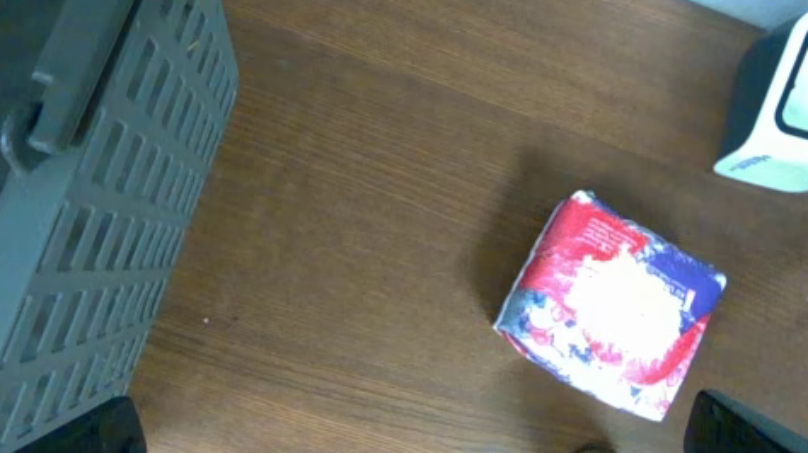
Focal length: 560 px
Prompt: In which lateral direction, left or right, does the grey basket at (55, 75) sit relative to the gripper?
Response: Pretty sure it's left.

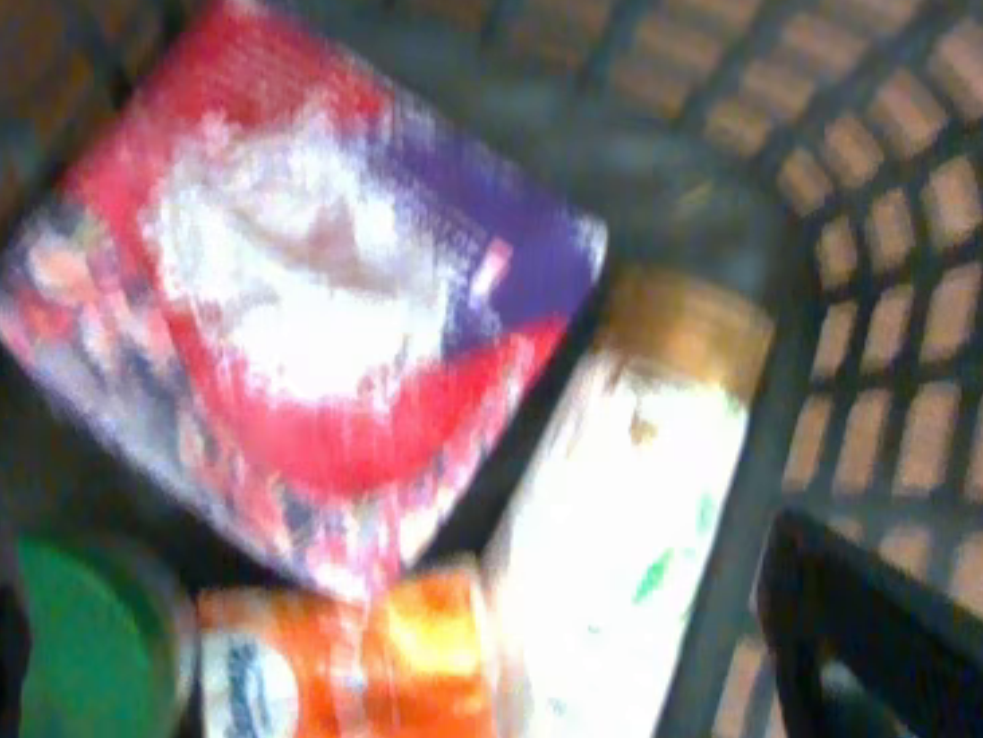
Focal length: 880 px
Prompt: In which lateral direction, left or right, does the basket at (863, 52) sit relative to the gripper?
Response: Pretty sure it's right.

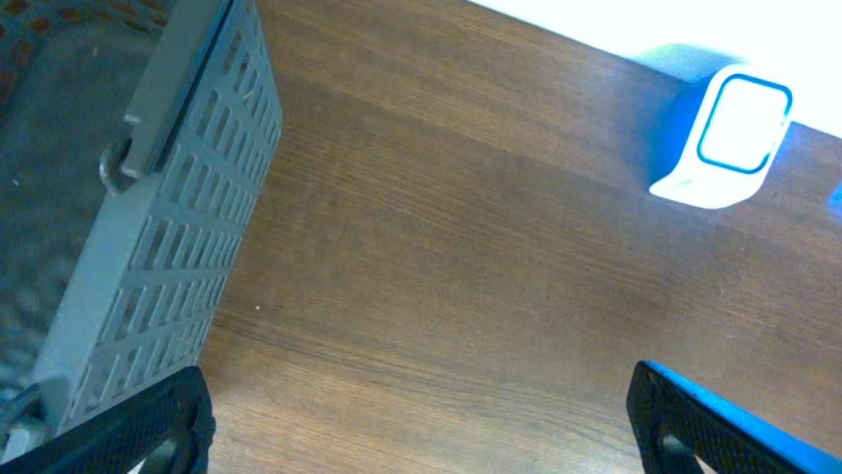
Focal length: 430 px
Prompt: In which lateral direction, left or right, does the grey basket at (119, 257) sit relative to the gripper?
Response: Pretty sure it's left.

